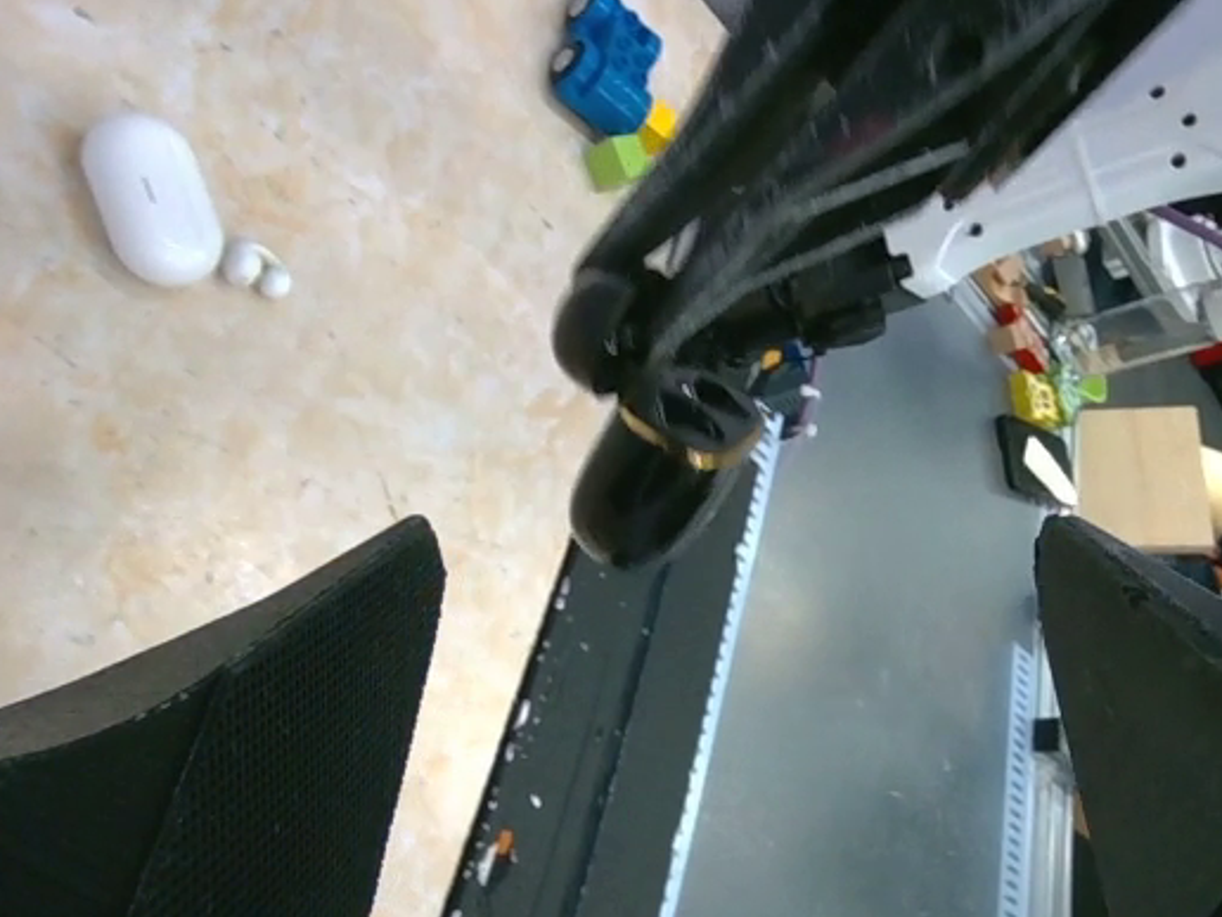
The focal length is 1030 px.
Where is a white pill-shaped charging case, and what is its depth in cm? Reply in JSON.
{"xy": [140, 164], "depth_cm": 37.8}
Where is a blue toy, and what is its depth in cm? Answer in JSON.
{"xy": [600, 67], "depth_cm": 59.4}
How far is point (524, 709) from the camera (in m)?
0.480
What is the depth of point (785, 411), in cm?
70.0
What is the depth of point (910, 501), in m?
0.805
